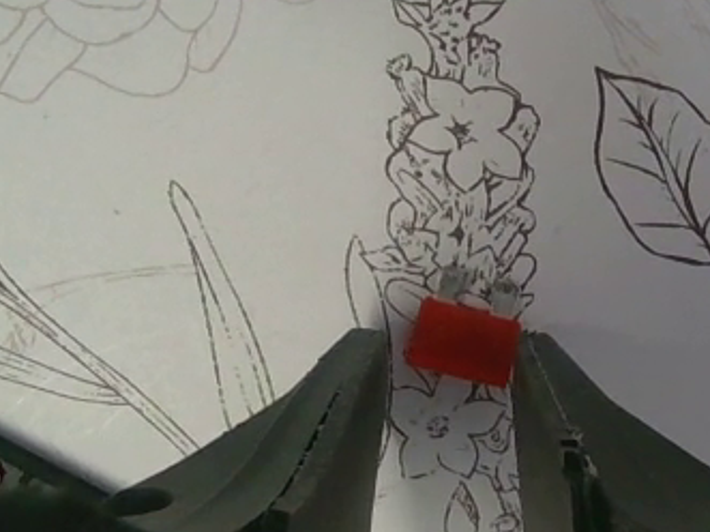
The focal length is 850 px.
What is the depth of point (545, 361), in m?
0.123
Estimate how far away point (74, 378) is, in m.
0.151
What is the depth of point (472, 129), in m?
0.147
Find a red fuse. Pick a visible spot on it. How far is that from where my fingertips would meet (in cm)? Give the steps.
Where the fingertips would meet: at (429, 349), depth ≈ 14.9 cm
Red fuse: at (457, 340), depth ≈ 15.1 cm
Ahead = object depth - fingertip depth = 15.1 - 14.9 = 0.2 cm
Right of the fingertips ≈ 0.5 cm
Down from the fingertips ≈ -0.1 cm
Total distance = √(ahead² + right² + down²) = √(0.2² + 0.5² + (-0.1)²) = 0.5 cm
